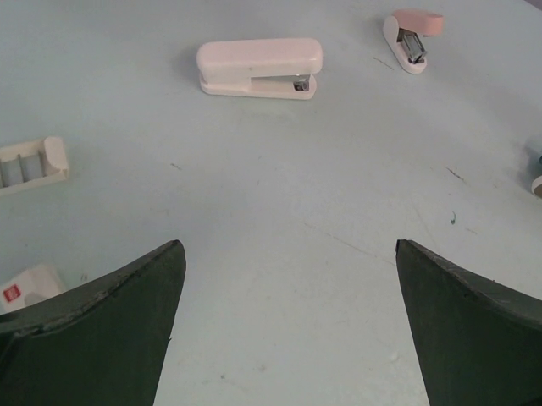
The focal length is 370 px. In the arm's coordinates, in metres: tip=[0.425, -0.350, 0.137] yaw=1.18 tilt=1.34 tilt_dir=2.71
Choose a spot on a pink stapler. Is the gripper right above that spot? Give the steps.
Pink stapler: at (412, 23)
Where the gripper would land: (263, 305)
Error right in the image: about 0.136 m
Error up in the image: about 0.267 m
Image right, in the arm's axes = (cos(yaw), sin(yaw)) = (cos(1.18), sin(1.18)) = (0.381, 0.925)
Image up, in the arm's axes = (-sin(yaw), cos(yaw)) = (-0.925, 0.381)
Move = error right * image right + error up * image up = 0.136 * (0.381, 0.925) + 0.267 * (-0.925, 0.381) = (-0.195, 0.228) m
Goal = tip + move = (0.425, -0.350) + (-0.195, 0.228) = (0.230, -0.122) m
Length of the move = sqrt((-0.195)^2 + 0.228^2) = 0.300 m
Lined up (within 0.02 m)? 0.300 >= 0.02, so no
